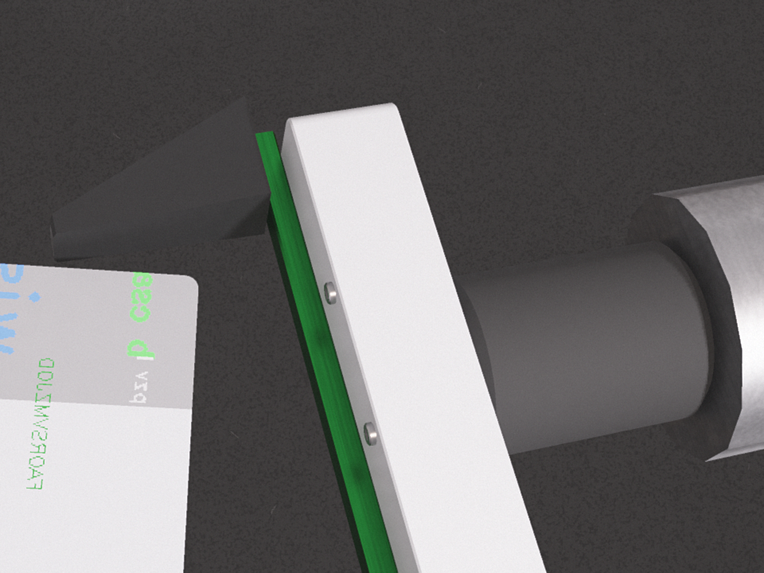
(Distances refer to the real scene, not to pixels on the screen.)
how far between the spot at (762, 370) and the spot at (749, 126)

122.8 cm

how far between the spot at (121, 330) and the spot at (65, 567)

5.6 cm

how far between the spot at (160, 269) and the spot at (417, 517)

116.1 cm

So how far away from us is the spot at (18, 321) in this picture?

36.8 cm

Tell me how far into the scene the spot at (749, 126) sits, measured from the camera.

155.3 cm

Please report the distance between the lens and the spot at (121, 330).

37.1 cm

